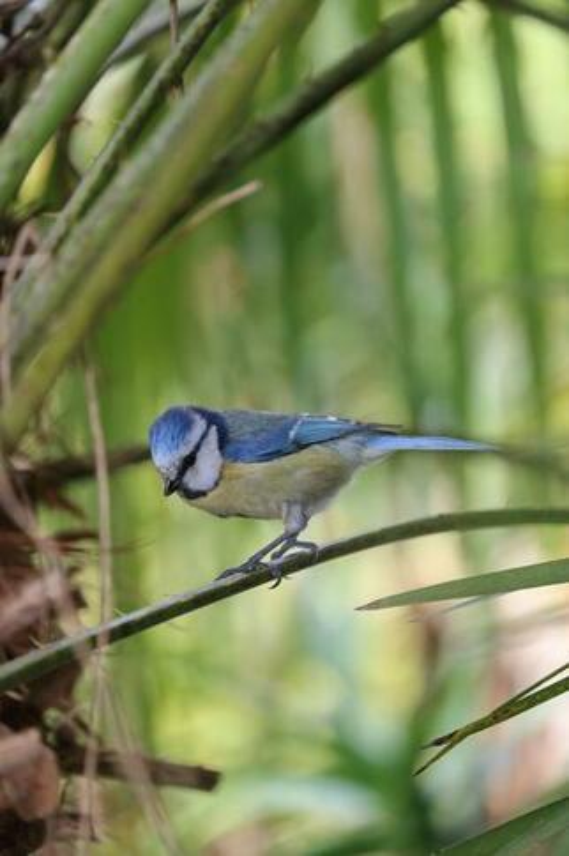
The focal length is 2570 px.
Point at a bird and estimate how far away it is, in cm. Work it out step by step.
Pixel: (273, 466)
Endpoints: (159, 469), (492, 448)
Size in pixels = √((492 − 159)² + (469 − 448)²) = 334 px
Actual size ≈ 11.3 cm
Distance = focal length × actual size / size in pixels = 2570 × 11.3 / 334 = 86.9 cm
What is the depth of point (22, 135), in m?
0.70
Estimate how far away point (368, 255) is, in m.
0.96
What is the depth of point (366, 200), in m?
0.98
